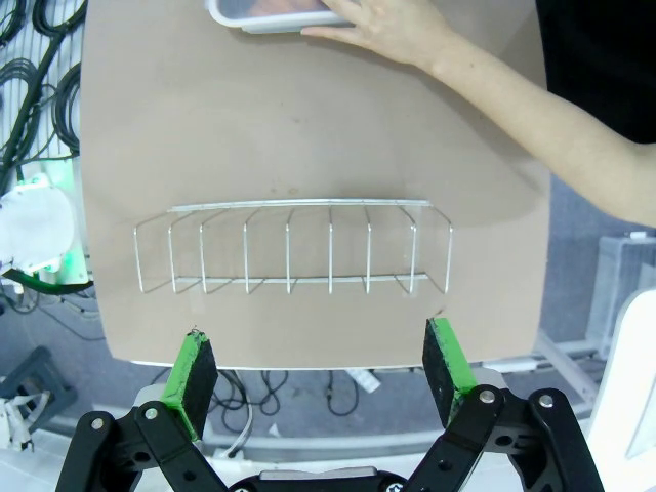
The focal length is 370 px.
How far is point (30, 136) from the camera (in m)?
0.528
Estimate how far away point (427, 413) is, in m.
1.502
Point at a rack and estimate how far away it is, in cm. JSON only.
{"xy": [203, 215], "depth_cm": 41.7}
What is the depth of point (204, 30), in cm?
36.7
